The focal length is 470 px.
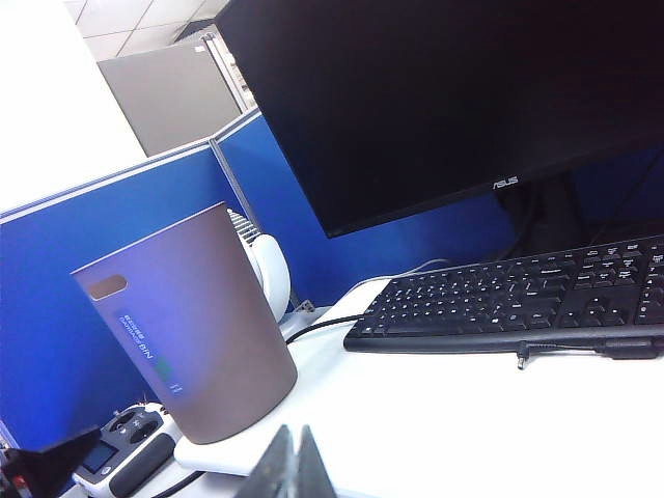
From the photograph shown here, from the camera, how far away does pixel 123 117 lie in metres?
2.045

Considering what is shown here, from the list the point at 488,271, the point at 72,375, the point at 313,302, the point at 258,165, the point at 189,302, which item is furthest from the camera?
the point at 313,302

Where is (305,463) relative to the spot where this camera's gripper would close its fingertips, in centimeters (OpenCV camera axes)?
(0.3, 0.1, -1.1)

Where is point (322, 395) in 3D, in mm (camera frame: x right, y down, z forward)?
(-19, 177, 563)

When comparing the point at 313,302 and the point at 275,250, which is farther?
the point at 313,302

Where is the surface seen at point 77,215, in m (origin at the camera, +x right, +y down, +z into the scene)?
(-0.462, -0.057, 0.841)

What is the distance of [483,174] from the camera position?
0.531 meters

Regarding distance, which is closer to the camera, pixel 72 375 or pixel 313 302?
pixel 72 375

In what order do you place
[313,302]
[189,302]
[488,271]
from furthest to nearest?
[313,302], [488,271], [189,302]

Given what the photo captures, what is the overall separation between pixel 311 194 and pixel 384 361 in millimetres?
277

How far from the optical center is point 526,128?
18.88 inches

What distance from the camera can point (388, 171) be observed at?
60.7 cm

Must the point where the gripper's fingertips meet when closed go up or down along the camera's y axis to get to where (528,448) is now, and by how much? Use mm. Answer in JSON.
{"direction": "down", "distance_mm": 110}

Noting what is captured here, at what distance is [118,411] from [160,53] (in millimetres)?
1830

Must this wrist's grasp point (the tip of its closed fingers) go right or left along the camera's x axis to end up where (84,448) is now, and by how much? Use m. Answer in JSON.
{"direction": "left", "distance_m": 0.245}

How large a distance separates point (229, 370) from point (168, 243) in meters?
0.165

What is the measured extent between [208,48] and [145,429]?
81.17 inches

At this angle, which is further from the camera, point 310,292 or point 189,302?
point 310,292

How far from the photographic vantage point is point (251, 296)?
583mm

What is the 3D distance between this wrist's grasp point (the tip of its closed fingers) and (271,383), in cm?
51.1

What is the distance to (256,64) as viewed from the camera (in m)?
0.658

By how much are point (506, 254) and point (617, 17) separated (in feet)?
0.955

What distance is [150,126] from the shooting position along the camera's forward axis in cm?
205.4

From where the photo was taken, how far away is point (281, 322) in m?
0.910

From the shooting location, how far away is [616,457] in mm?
306

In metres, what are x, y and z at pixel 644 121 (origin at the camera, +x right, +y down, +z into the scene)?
(0.270, -0.110, 0.416)

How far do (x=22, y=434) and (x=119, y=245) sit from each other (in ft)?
1.122
